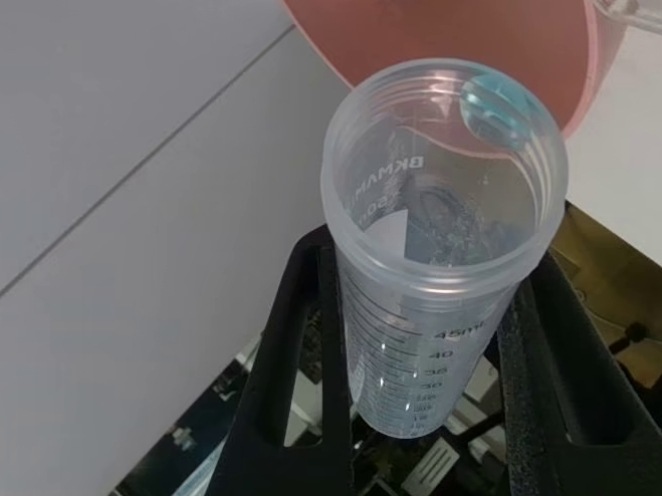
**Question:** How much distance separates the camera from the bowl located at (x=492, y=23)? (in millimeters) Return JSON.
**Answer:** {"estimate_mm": 267}

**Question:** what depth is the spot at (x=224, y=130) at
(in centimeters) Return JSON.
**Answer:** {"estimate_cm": 44.7}

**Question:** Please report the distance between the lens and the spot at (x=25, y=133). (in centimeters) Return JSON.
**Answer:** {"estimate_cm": 31.8}

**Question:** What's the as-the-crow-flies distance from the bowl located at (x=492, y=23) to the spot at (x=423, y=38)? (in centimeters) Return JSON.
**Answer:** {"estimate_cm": 3.0}

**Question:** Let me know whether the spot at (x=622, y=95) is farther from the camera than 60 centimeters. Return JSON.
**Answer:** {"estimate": false}

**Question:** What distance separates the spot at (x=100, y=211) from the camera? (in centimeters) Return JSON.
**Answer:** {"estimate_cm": 39.7}

